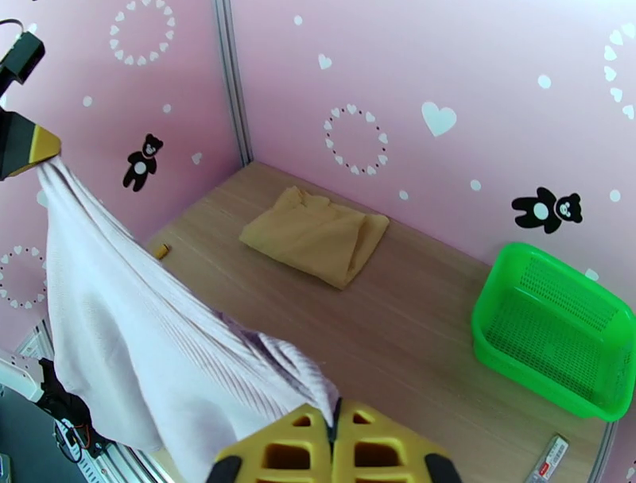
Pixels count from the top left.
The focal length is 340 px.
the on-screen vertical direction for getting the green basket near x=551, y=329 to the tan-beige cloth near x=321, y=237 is up
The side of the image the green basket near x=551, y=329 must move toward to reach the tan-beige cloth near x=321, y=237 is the left.
